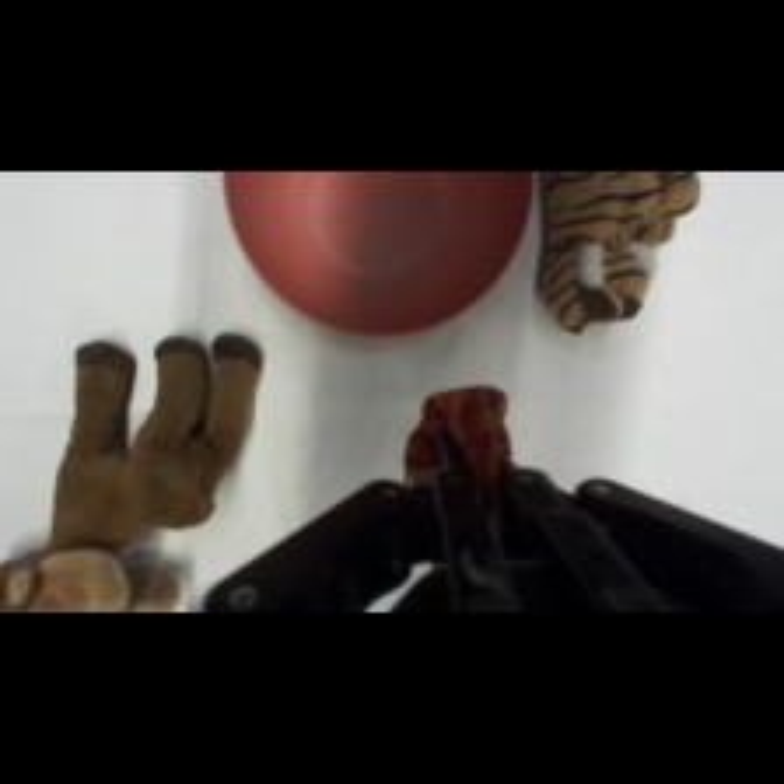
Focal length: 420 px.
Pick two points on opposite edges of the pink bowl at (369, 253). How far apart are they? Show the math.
Physical size ≈ 15.6 cm
Edge pixels: (246, 253), (512, 253)
Size in the image = 512 - 246 = 266 px
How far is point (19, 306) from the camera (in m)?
0.292
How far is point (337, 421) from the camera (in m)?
0.318
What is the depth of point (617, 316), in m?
0.261
